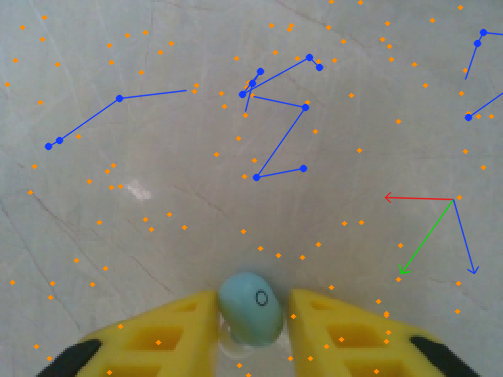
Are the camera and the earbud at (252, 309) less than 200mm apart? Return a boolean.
true

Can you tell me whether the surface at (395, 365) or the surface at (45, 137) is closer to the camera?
The surface at (395, 365) is closer.

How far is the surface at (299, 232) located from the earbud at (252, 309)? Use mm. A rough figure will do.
Just about 25mm.

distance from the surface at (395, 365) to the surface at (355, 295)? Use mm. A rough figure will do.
The distance is about 30mm.

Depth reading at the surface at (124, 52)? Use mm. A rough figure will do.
I'd estimate 88mm.

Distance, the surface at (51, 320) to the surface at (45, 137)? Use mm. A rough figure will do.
I get 72mm.

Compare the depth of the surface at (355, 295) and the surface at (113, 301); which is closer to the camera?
The surface at (355, 295).

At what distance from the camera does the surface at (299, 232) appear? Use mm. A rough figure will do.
Approximately 86mm.

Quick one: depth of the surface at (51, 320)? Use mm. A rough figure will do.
Somewhere near 119mm.

